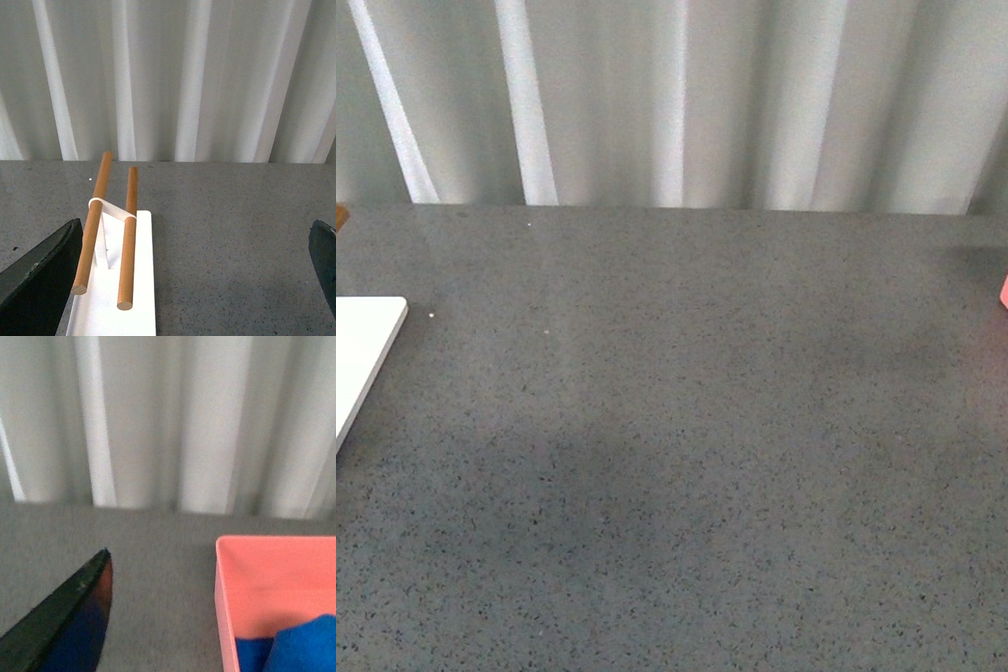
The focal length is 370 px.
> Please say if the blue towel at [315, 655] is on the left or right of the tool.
Right.
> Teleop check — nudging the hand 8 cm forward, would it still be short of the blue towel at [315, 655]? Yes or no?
Yes.
